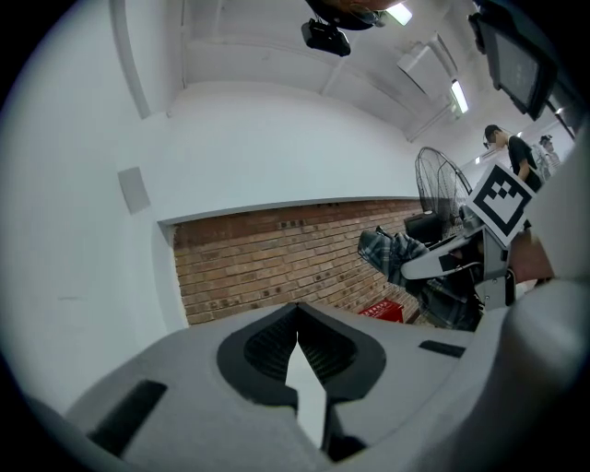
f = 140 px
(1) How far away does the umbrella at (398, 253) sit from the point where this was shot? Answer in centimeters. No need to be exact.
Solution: 17 centimeters
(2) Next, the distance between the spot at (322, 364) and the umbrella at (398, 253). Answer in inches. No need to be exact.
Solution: 7 inches
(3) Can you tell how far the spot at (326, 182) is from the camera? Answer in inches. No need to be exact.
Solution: 39 inches
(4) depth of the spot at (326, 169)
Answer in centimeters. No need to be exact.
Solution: 103 centimeters
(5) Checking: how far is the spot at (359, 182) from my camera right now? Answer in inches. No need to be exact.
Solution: 44 inches
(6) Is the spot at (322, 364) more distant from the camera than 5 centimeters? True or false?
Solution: true
